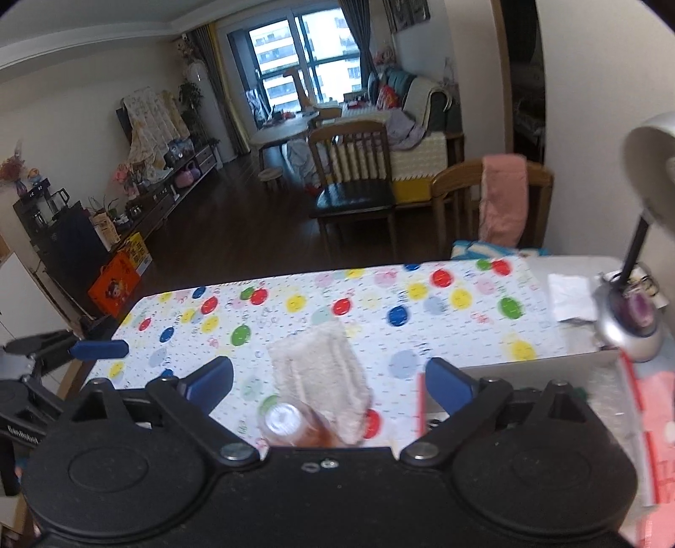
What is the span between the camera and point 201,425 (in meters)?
0.067

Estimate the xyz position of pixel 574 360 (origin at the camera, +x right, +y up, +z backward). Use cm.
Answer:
(27.8, -8.6, -27.5)

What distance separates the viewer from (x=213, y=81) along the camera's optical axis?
138.45 inches

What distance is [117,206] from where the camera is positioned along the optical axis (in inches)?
96.83

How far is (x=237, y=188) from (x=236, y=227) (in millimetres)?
963

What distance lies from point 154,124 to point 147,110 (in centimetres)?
20.5

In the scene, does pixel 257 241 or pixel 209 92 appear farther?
pixel 209 92

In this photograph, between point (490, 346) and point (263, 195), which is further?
point (263, 195)

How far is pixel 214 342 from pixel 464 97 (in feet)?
5.872

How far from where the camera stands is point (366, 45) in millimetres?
3274

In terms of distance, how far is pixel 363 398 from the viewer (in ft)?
1.305

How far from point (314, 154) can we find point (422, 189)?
0.662m

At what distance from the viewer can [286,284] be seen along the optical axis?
0.642 meters

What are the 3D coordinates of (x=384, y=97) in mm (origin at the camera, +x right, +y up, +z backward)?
(516, 1877, -2705)

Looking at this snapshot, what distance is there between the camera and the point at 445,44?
54.19 inches

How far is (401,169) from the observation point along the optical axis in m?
1.672

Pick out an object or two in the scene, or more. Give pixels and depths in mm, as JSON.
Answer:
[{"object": "box", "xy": [527, 380], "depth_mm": 304}]
